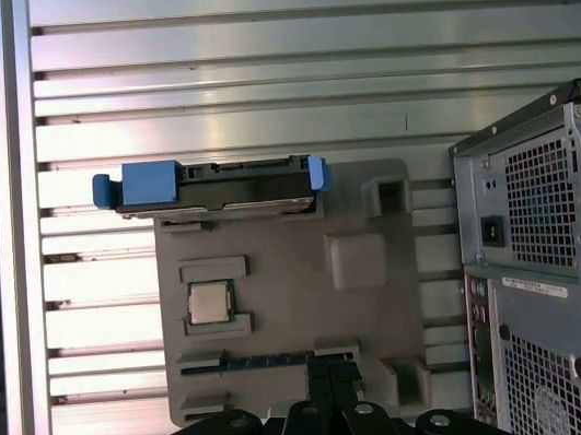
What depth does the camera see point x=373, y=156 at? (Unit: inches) 14.8in
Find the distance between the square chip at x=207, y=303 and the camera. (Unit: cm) 35.5cm
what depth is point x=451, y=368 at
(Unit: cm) 37.1cm
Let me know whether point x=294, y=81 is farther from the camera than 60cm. no
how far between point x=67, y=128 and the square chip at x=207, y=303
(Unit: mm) 196mm
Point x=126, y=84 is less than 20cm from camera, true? no
